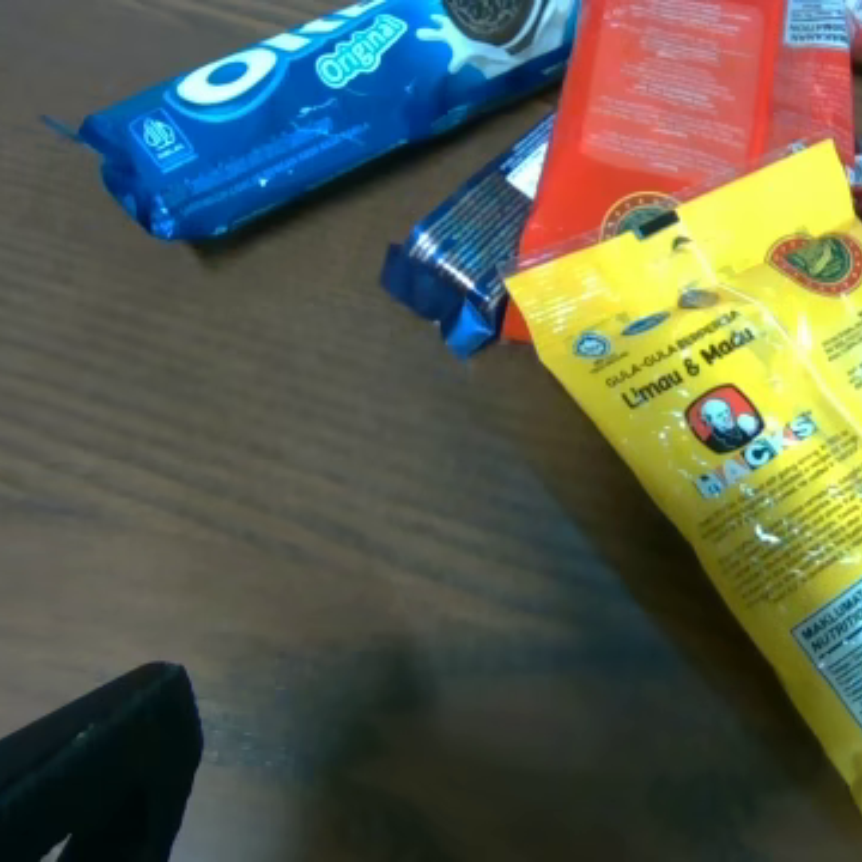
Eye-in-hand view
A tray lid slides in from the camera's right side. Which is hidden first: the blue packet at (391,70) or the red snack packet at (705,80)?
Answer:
the red snack packet
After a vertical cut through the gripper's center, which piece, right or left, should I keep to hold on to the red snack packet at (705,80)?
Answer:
right
